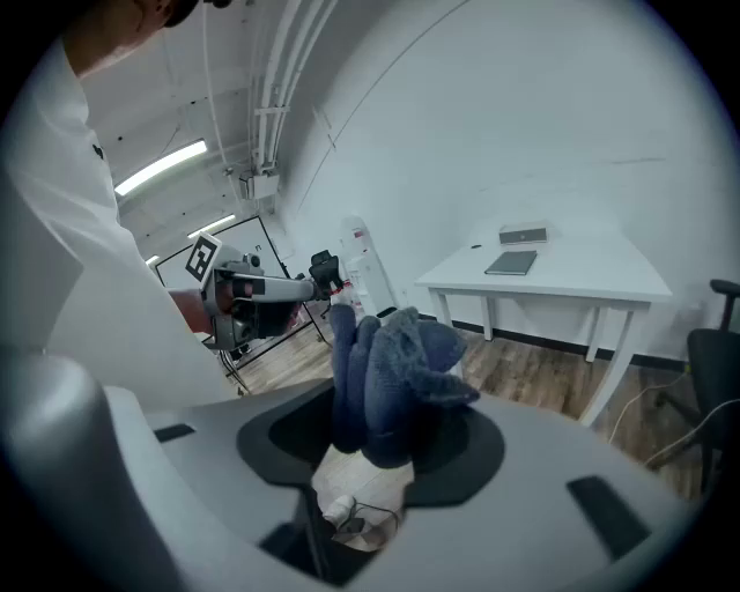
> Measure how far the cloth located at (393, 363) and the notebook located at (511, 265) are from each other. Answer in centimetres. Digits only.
68.5
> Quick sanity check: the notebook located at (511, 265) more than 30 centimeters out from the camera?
Yes.
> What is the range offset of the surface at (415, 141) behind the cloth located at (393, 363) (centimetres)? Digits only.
88.5
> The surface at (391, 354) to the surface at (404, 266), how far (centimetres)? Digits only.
167.5
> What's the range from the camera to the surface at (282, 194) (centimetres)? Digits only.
338.4
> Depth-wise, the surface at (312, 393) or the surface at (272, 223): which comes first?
surface at (312, 393)
